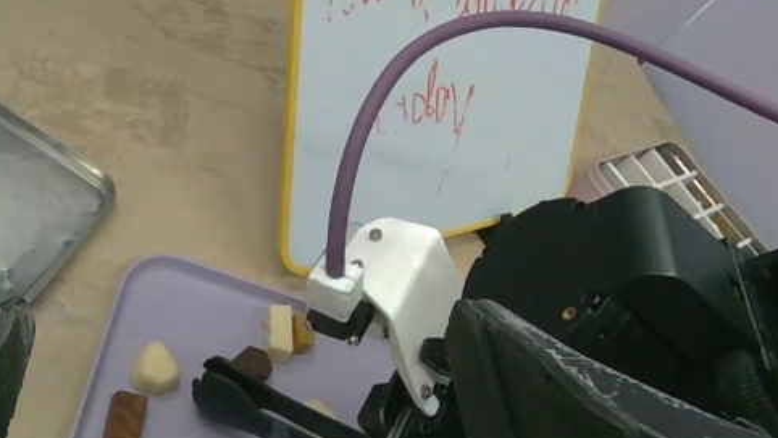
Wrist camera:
1. Turning the photo 90 degrees so its right edge becomes the bottom, would the brown bar be above or below the gripper?
[A] below [B] above
B
2. When the wrist drifts right in the image from above the brown bar, is it going toward or away from the cream square?
[A] away from [B] toward
B
